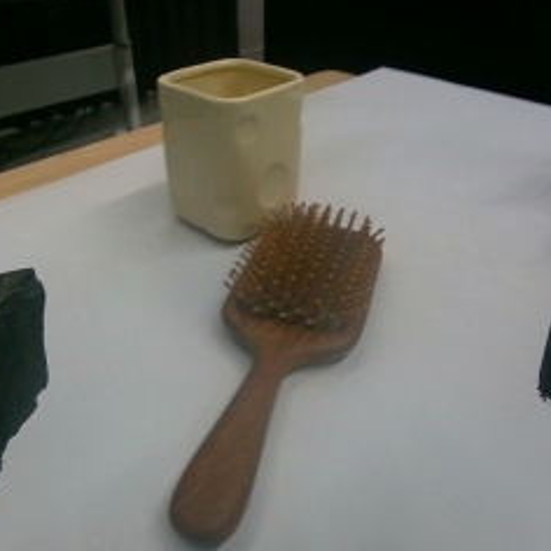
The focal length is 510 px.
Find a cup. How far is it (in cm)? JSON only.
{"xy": [218, 169], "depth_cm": 34.4}
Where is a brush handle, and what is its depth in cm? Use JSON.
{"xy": [213, 491], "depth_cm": 20.7}
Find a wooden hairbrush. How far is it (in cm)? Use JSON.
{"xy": [302, 276], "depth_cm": 30.4}
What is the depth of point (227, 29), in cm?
223.5
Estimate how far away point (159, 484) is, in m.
0.229
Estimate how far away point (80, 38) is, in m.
1.933
